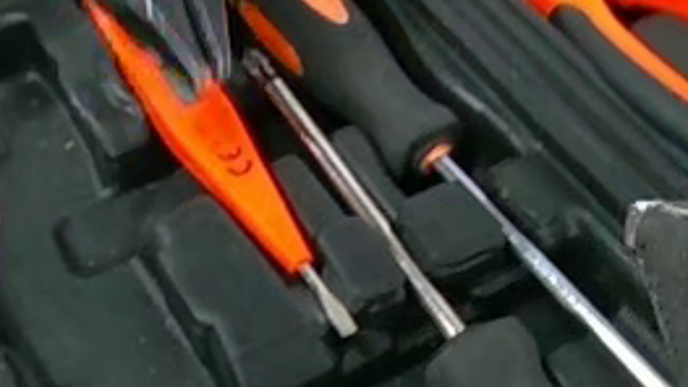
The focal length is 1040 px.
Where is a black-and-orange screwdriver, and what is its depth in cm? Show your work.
Position in the image: (202, 132)
Edge pixels: (200, 179), (253, 145)
Size in pixels = √((253 − 200)² + (179 − 145)²) = 63 px
Real size ≈ 1.4 cm
Depth = focal length × real size / size in pixels = 1040 × 1.4 / 63 = 23.1 cm
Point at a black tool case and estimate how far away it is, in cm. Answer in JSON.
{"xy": [158, 359], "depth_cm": 22.5}
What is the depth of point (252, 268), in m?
0.215
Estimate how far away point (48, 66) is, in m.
0.266
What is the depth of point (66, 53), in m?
0.259
